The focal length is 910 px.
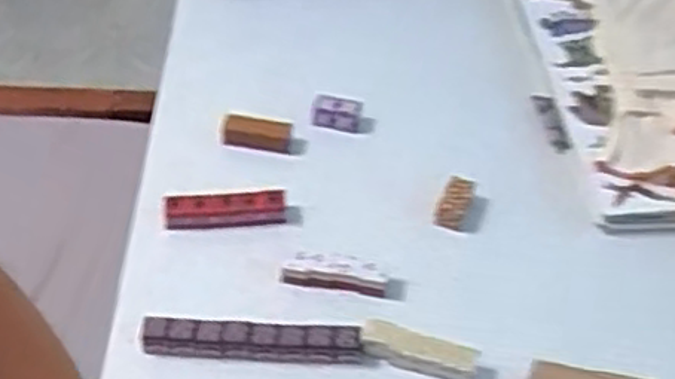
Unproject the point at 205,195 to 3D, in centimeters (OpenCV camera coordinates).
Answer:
(-11.4, 0.5, 77.9)

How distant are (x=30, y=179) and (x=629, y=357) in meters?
0.822

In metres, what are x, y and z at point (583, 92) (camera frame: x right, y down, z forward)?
(0.226, -0.090, 0.892)

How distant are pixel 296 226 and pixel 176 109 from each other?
0.164m

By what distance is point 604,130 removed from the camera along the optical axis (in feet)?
2.777

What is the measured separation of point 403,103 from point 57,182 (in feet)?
1.746

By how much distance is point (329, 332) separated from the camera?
0.691 metres

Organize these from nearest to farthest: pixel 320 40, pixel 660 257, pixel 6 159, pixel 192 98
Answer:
pixel 660 257, pixel 192 98, pixel 320 40, pixel 6 159

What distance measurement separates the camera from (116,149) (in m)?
1.210

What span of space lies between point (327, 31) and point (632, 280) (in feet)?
1.357

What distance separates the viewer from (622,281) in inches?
29.79

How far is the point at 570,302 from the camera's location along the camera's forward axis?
0.742 meters

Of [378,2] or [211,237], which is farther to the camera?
[378,2]

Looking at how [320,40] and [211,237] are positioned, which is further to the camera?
[320,40]

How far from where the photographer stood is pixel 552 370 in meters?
0.678

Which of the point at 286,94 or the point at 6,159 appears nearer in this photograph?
the point at 286,94

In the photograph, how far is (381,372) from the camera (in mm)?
689

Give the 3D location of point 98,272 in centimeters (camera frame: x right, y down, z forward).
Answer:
(-32.1, 11.1, 119.1)

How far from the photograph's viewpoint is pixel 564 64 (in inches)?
36.45

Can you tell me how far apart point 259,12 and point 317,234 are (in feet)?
1.038

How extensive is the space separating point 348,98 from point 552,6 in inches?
10.01

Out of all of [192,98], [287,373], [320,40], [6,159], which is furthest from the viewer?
[6,159]

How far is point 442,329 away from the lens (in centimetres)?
72.1
